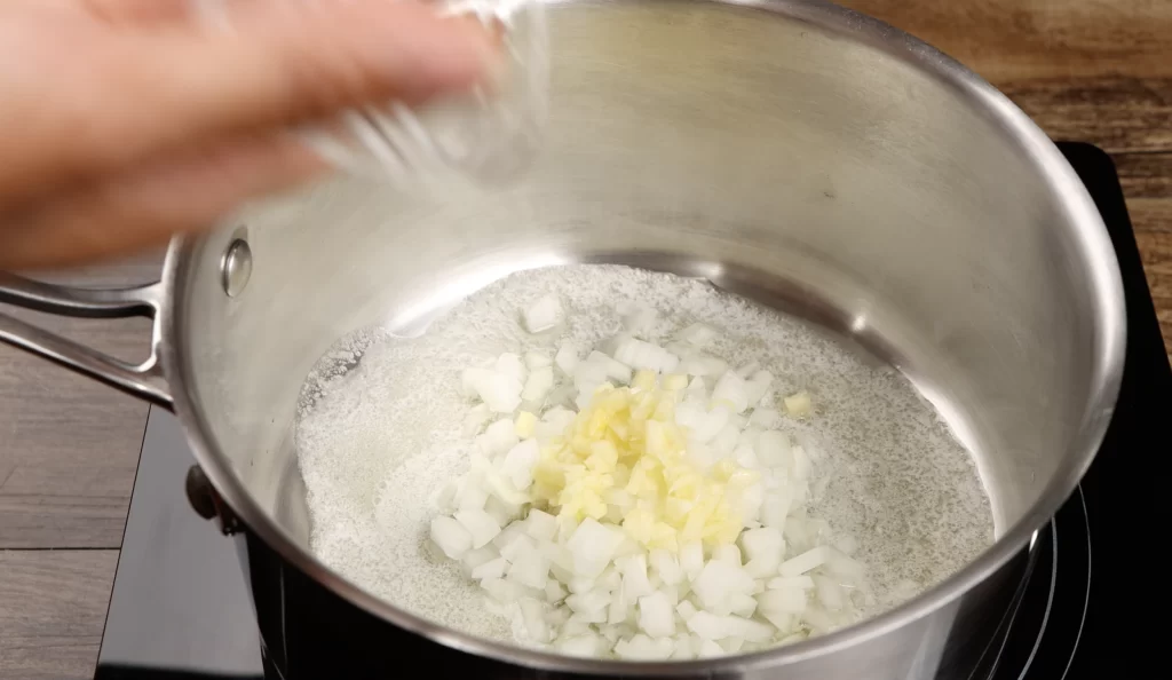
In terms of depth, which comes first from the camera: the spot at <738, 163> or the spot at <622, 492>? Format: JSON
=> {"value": "spot at <622, 492>"}
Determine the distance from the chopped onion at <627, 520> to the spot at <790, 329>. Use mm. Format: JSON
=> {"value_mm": 94}
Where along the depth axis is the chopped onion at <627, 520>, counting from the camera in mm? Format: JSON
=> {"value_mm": 357}
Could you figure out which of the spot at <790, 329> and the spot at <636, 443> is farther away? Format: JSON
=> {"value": "spot at <790, 329>"}
